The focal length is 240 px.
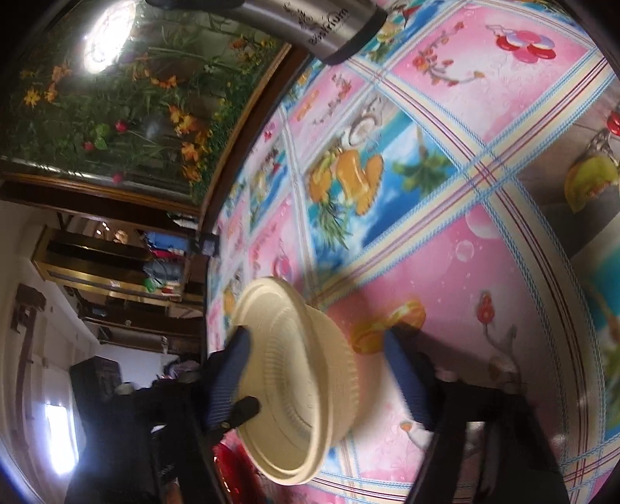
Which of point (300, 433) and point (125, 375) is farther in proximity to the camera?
point (125, 375)

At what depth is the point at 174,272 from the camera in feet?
5.604

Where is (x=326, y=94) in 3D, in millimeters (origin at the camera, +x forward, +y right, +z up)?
(237, 12, 212)

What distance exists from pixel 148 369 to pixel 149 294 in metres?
3.040

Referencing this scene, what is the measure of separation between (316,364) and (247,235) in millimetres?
299

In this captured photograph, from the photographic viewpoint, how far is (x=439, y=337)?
0.098m

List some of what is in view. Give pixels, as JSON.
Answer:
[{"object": "bowl", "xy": [302, 380]}]

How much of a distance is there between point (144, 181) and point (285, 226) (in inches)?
57.23

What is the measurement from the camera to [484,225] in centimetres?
8.7

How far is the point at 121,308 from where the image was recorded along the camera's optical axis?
2.917 m

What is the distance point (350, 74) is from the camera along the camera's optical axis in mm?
201

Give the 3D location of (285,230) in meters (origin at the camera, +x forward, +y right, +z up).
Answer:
(0.248, -0.033, 0.038)

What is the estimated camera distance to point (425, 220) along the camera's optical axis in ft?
0.377

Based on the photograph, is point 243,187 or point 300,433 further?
point 243,187

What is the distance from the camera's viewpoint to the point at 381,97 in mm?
155

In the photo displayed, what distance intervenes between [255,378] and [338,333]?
11.2 cm

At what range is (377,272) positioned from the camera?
0.137 m

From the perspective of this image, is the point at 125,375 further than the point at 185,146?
Yes
